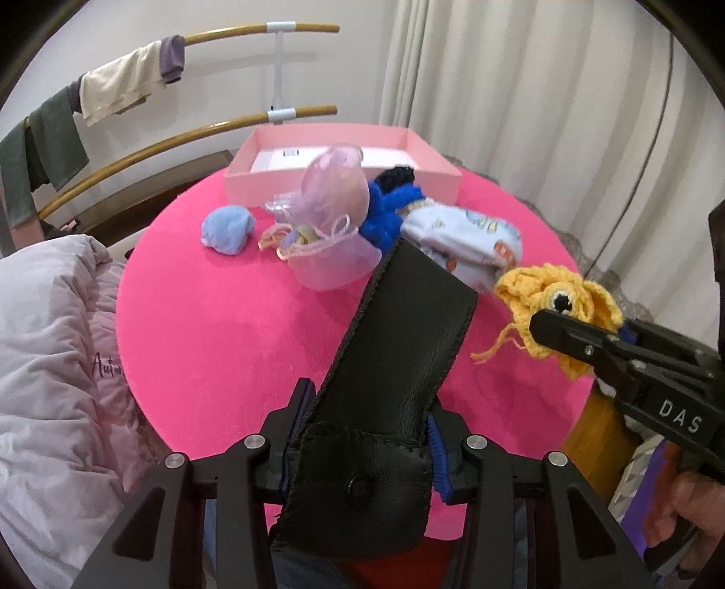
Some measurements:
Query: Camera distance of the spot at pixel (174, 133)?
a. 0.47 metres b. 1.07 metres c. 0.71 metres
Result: b.
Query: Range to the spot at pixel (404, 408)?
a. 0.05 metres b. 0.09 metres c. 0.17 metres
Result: b.
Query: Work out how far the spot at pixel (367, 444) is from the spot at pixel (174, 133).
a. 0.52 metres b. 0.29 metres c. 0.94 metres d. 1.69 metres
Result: d.
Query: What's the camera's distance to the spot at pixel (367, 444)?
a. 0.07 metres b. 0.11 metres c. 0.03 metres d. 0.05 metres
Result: a.
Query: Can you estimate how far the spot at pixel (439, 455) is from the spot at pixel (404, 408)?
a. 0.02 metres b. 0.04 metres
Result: a.
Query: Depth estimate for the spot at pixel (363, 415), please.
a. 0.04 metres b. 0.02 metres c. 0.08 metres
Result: c.
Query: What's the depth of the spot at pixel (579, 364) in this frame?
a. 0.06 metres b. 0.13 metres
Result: b.
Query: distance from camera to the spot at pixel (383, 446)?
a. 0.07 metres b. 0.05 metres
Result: a.
